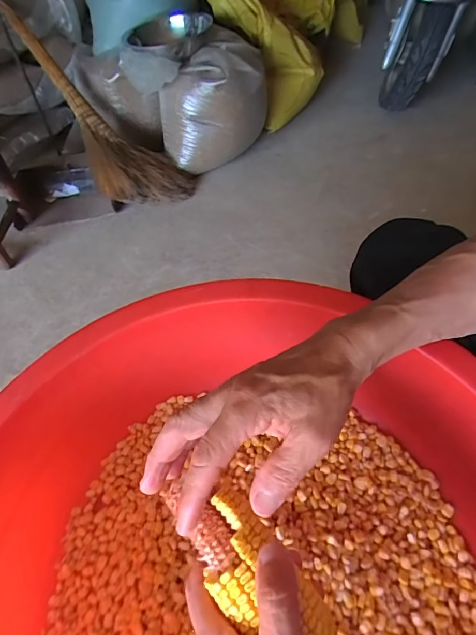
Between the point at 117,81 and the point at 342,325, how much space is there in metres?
1.28

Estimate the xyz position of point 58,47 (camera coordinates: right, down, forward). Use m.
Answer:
(-0.626, -0.940, 1.329)

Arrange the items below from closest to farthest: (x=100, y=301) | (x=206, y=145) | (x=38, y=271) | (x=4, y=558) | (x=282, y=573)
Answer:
(x=282, y=573) < (x=4, y=558) < (x=100, y=301) < (x=38, y=271) < (x=206, y=145)

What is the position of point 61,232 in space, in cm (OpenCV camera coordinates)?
(-56.2, -27.3, 124.6)

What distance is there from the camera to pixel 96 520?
0.43 meters

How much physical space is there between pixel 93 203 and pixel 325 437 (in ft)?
4.29

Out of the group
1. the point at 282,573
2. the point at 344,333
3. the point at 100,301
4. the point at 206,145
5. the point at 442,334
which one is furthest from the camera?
the point at 206,145

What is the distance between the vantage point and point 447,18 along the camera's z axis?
1.37 metres

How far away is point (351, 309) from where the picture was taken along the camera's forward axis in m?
0.40

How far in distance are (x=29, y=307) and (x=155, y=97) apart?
773 mm

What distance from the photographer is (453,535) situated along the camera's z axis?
1.259 feet

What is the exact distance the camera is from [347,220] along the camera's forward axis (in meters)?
1.23

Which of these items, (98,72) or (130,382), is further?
(98,72)

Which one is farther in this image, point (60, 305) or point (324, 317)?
point (60, 305)

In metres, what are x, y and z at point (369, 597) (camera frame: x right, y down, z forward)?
(0.113, 0.240, 0.354)

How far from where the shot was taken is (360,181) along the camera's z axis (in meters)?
1.29

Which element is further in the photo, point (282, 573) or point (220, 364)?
point (220, 364)

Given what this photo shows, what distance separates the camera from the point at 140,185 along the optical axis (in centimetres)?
122.2

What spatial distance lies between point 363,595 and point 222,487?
185 mm

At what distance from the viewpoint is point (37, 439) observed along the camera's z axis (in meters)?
0.39

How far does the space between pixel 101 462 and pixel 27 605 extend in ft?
0.44

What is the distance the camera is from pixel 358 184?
4.207ft

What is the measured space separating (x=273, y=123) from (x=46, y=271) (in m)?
1.21
